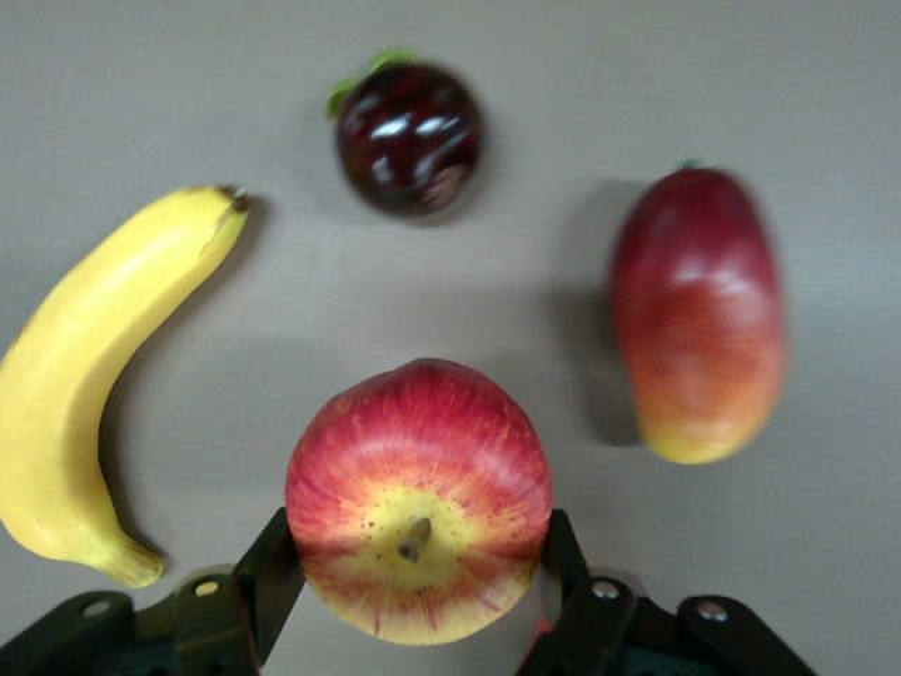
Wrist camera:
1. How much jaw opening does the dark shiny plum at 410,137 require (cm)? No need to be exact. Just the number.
6
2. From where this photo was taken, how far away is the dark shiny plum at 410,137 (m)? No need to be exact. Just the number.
0.20
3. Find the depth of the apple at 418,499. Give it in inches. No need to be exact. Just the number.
5
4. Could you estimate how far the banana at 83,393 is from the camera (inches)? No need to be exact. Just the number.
9
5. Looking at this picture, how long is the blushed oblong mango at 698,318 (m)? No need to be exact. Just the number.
0.12
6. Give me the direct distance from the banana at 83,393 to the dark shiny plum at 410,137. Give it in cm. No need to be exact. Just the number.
17
